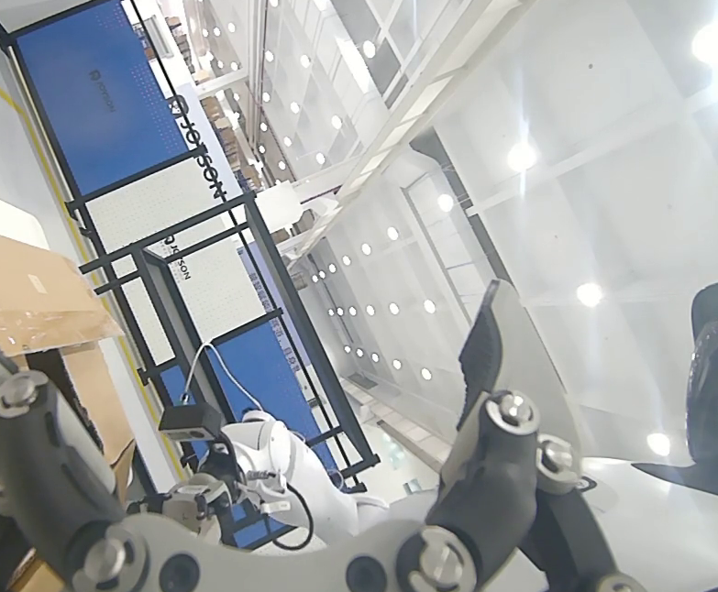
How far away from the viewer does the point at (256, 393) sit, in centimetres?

319.9 cm.

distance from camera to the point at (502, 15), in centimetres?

467.9 cm.

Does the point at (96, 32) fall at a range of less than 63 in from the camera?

No.

